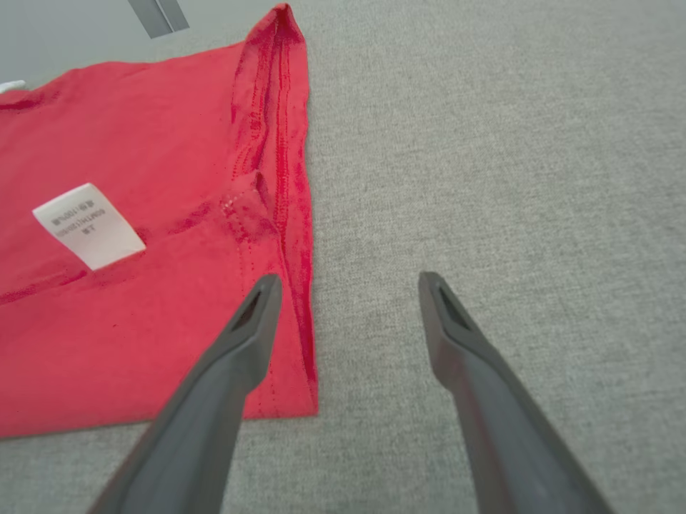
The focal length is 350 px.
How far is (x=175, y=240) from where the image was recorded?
16.0 cm

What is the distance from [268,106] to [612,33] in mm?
211

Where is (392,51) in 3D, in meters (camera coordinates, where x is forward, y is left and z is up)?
(0.226, -0.032, 0.133)

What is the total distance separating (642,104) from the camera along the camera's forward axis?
16.9 centimetres

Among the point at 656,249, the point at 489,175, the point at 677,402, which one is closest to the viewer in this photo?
the point at 677,402

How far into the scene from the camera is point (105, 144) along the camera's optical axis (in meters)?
0.216

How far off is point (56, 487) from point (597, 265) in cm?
21.4

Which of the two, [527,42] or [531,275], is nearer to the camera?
[531,275]

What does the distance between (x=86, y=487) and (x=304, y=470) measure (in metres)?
0.081

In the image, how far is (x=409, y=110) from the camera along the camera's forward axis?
189mm

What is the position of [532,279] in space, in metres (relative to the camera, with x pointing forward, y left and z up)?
(0.130, -0.070, -0.008)

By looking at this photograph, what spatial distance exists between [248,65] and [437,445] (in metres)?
0.223

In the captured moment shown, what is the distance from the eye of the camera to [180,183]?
0.185 meters

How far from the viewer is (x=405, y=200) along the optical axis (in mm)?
157

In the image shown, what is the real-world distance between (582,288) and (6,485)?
0.227 meters

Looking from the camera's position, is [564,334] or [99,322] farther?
[99,322]

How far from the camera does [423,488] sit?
0.346ft

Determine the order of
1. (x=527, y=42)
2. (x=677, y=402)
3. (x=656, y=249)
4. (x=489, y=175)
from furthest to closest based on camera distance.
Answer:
(x=527, y=42), (x=489, y=175), (x=656, y=249), (x=677, y=402)

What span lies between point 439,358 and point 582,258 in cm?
8.3

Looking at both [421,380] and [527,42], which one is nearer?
[421,380]

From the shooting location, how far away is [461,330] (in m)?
0.084

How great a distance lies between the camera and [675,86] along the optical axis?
0.173 m

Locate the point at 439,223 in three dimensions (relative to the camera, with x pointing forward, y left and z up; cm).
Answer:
(14.8, -4.1, 1.4)
